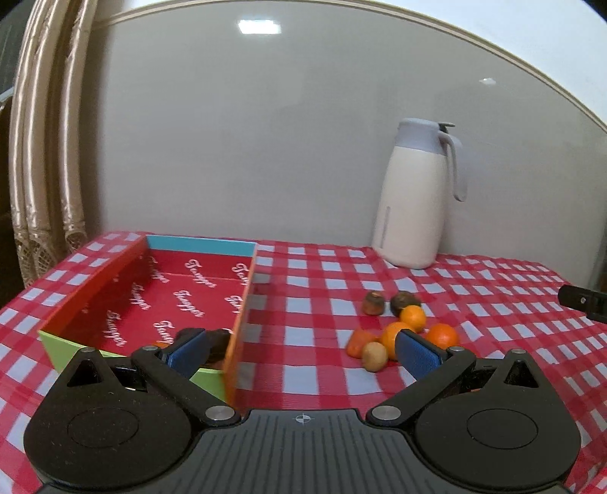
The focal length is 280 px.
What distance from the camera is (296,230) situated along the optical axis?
598mm

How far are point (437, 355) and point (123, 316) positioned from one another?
31.3cm

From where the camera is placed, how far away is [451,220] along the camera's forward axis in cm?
59.6

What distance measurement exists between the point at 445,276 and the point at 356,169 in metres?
0.275

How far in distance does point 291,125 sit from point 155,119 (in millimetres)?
295

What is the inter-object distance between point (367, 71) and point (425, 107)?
144mm

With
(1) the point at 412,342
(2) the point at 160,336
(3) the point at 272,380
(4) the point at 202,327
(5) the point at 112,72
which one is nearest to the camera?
(1) the point at 412,342

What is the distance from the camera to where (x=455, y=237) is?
0.612m

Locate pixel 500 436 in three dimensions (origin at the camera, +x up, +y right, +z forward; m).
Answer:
(-0.039, 0.044, 0.043)

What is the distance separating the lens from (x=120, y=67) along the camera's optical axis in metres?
0.428

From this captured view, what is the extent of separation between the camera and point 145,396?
60 mm

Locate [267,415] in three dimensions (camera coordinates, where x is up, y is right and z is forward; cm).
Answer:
(-3.6, -0.9, 6.0)

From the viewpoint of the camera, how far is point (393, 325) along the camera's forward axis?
0.866 ft

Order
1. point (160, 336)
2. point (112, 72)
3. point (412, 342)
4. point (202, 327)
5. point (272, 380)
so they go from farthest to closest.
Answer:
point (112, 72), point (202, 327), point (160, 336), point (272, 380), point (412, 342)

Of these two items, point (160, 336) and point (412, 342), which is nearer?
point (412, 342)

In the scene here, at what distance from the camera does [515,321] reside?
335 millimetres

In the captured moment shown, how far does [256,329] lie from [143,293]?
16.0 centimetres

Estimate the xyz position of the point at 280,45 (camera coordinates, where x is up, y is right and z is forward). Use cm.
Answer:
(43.4, -4.5, 44.6)

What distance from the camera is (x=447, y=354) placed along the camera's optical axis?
0.094 metres

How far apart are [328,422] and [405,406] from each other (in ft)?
0.068

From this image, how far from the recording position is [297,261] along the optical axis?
18.79 inches

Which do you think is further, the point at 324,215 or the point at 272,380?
the point at 324,215

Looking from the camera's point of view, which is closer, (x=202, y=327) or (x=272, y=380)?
(x=272, y=380)
